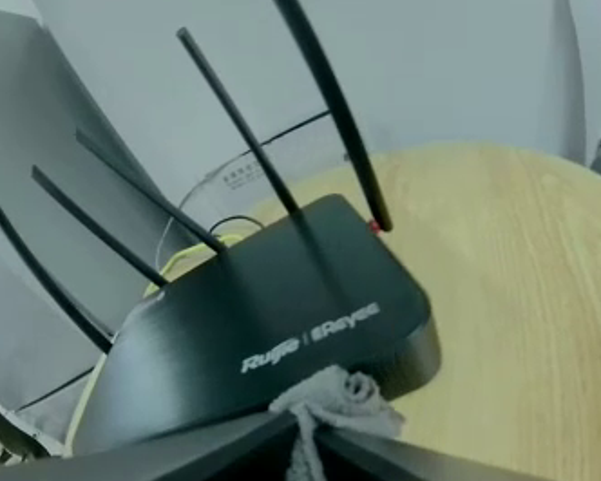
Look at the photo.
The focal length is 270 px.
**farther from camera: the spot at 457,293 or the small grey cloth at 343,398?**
the spot at 457,293

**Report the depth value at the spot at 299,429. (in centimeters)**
9.0 cm

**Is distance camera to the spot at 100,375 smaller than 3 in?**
no

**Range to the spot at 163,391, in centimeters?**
13.3 cm

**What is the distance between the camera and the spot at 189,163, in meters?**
0.534 m

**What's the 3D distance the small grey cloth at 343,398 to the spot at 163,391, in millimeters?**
104 mm

